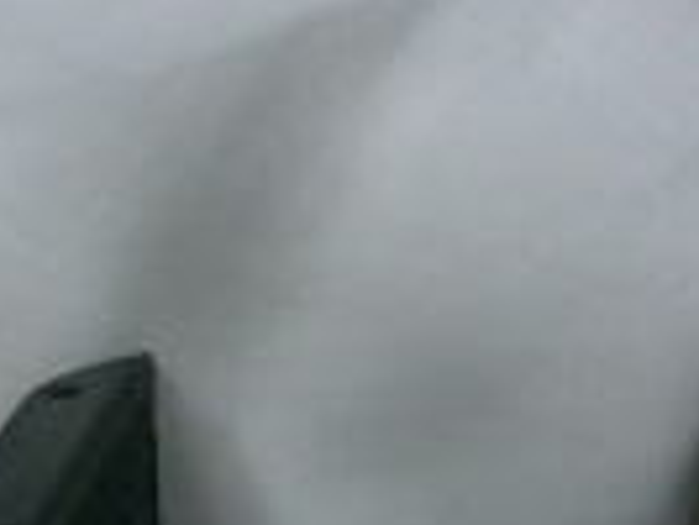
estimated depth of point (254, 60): 11 centimeters
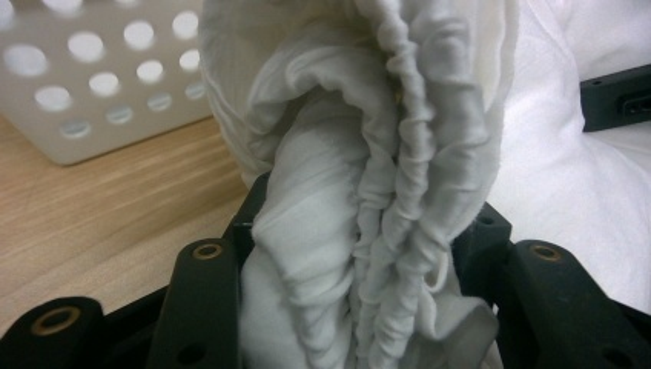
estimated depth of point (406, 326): 7 centimeters
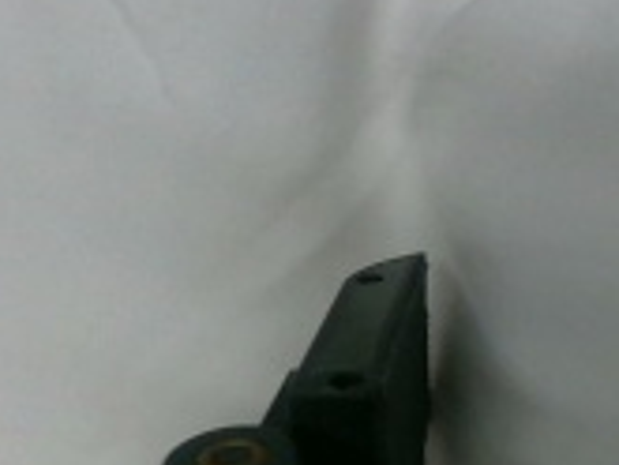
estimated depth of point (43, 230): 21 centimeters
